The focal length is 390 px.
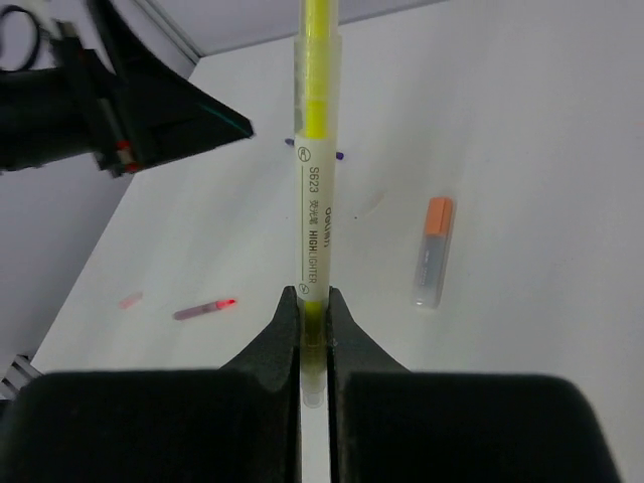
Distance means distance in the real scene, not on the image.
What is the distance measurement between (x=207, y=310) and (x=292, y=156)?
24.6cm

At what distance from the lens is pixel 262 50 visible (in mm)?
751

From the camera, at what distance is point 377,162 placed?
48.8 cm

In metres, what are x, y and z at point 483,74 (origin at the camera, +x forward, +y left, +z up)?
(0.465, -0.195, 0.200)

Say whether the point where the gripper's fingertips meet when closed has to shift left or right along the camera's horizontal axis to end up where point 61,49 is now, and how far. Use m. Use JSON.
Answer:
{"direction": "left", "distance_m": 0.149}

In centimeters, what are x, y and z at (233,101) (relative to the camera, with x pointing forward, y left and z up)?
(72.2, 15.9, 26.0)

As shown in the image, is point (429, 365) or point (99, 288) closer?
point (429, 365)

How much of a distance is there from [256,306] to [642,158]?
1.370 ft

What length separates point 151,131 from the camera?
0.788ft

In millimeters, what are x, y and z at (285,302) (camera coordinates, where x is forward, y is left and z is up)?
(127, 11, -19)

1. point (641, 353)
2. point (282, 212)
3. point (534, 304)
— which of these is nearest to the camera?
point (641, 353)

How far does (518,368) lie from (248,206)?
400mm

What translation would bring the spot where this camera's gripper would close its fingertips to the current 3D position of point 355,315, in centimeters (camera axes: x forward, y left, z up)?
(26.4, -3.9, -5.6)

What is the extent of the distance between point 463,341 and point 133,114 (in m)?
0.312

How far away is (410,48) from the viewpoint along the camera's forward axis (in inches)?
21.55

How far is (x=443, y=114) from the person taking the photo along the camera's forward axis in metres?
0.470

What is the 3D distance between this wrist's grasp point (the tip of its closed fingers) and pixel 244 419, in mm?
109

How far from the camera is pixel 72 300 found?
0.699 metres

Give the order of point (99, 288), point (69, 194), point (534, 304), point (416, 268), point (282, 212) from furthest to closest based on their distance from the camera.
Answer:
point (69, 194) > point (99, 288) > point (282, 212) > point (416, 268) > point (534, 304)

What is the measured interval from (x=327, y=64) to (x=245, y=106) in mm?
663

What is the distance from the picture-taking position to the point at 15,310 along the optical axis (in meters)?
0.701

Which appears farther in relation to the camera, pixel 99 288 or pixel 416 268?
pixel 99 288

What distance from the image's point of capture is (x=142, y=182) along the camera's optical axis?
761 millimetres

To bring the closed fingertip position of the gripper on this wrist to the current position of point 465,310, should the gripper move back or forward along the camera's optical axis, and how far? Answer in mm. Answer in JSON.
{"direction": "forward", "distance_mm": 211}

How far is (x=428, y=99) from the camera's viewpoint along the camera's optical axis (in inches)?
19.38

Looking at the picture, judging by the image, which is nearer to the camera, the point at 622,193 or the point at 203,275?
the point at 622,193

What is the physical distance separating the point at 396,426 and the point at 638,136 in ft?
1.440
